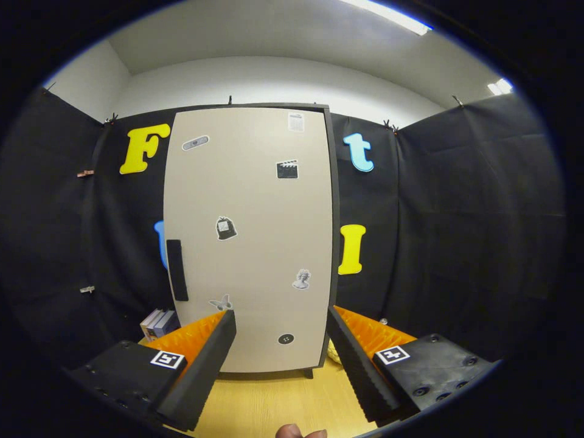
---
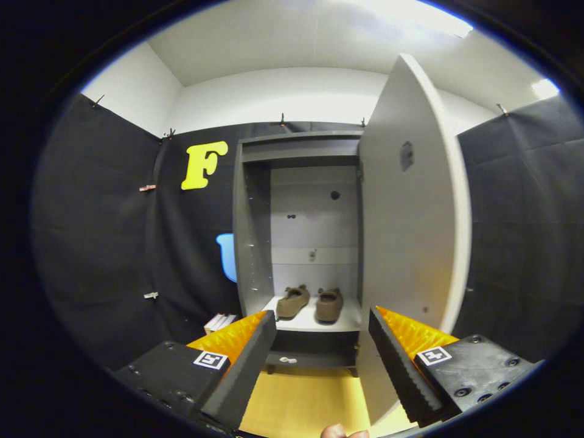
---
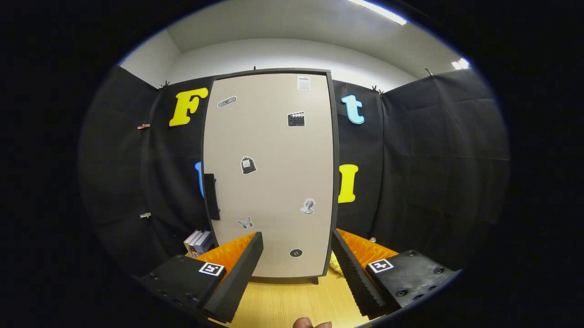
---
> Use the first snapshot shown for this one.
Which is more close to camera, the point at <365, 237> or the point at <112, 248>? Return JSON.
{"result": "point at <112, 248>"}
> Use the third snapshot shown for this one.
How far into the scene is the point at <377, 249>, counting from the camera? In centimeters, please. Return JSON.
{"result_cm": 8.6}
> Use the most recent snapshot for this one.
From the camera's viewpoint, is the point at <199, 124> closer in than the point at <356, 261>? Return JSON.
{"result": false}
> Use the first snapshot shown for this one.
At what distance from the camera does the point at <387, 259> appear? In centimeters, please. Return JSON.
{"result_cm": 113.5}
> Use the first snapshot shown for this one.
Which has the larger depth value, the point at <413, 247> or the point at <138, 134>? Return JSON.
{"result": "point at <413, 247>"}
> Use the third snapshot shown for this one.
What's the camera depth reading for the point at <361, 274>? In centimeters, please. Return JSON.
{"result_cm": 6.2}
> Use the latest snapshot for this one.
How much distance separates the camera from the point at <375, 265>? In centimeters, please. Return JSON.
{"result_cm": 6.2}
